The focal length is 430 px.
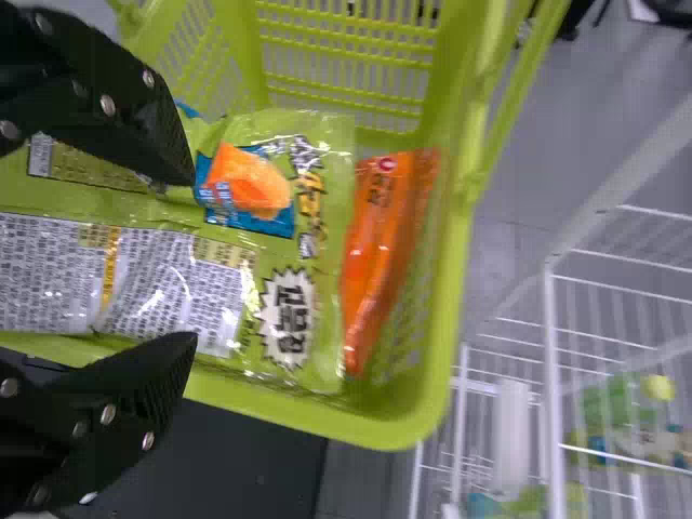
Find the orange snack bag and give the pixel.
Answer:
[389, 255]

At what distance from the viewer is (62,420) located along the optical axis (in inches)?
4.01

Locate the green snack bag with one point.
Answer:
(297, 243)

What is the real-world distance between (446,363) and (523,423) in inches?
19.22

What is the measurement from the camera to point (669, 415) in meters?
0.515

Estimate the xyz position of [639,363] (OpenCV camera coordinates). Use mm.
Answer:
(409, 152, 598)

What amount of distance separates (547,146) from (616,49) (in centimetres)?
70.2

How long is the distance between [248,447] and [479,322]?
40.1 cm

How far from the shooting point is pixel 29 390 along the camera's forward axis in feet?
0.311

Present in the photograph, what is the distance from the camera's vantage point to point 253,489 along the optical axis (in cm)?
63.9

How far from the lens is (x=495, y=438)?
0.631 metres

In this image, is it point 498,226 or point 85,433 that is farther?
point 498,226

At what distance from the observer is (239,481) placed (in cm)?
63.6

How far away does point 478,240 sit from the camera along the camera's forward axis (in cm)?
126.9

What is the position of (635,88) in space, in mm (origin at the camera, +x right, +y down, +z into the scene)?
(1109, -661, 1645)

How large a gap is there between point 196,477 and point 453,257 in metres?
0.588

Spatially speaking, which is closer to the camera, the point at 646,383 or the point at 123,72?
the point at 123,72

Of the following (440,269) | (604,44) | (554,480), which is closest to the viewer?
(440,269)

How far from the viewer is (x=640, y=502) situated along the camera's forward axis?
58.2 cm
